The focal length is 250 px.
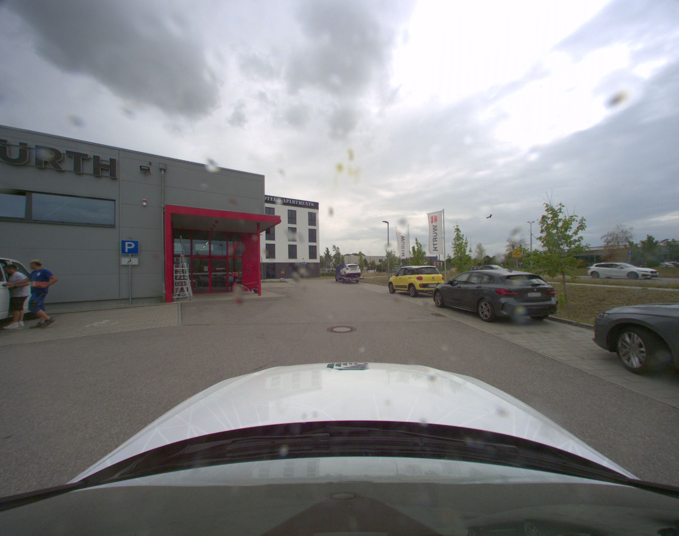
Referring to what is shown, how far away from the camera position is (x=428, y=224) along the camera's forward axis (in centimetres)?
2391

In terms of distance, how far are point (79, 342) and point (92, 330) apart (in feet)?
4.71

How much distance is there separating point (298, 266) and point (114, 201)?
119ft

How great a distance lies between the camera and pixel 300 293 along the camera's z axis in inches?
612

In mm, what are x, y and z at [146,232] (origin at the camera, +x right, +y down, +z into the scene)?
(-8905, -1498, 11409)

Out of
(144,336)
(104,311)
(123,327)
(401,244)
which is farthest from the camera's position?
(401,244)

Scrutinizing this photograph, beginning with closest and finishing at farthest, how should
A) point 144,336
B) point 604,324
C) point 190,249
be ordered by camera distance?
point 604,324 → point 144,336 → point 190,249

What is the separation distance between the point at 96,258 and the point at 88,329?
5.72 m

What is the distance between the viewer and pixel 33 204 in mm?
9586

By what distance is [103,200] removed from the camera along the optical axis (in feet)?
35.2

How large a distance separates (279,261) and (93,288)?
34804 millimetres

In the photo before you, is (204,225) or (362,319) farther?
(204,225)

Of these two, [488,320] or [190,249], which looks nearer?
[488,320]

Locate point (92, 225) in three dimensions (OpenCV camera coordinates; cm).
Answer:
(-1034, -165, 1045)

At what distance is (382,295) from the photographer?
14248mm

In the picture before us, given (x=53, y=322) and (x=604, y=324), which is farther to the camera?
(x=53, y=322)

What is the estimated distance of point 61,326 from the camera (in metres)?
7.02

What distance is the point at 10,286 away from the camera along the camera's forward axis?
6641mm

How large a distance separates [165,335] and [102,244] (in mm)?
7955

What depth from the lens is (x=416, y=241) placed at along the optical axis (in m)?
26.0

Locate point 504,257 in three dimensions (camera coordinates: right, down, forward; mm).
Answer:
(31008, -1637, 49111)

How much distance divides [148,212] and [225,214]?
126 inches

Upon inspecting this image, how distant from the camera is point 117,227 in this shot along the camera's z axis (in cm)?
1088
